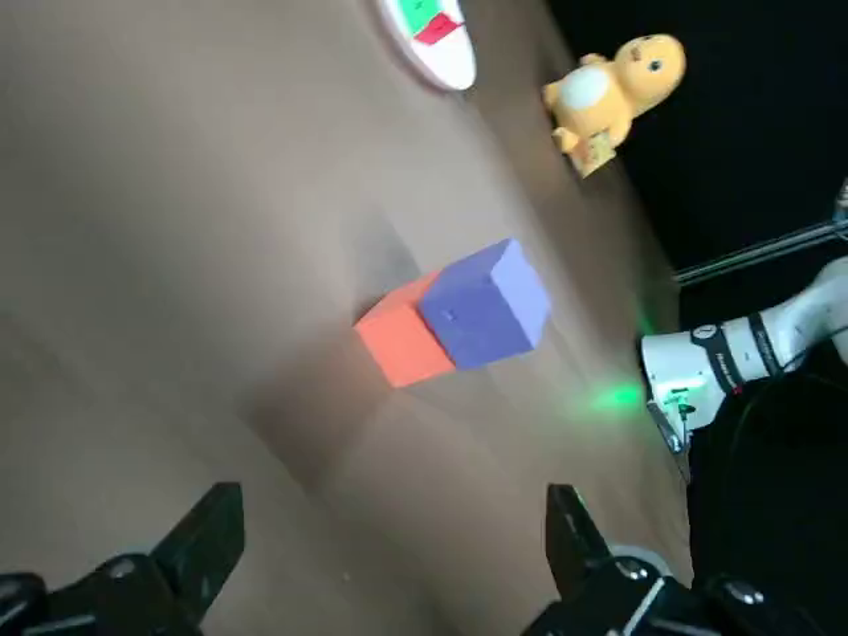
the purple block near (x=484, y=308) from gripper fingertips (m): 0.190
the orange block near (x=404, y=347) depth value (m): 0.376
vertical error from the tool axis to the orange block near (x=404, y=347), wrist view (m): up 0.006
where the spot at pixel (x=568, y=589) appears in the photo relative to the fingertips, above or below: below
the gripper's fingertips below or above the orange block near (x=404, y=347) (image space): below
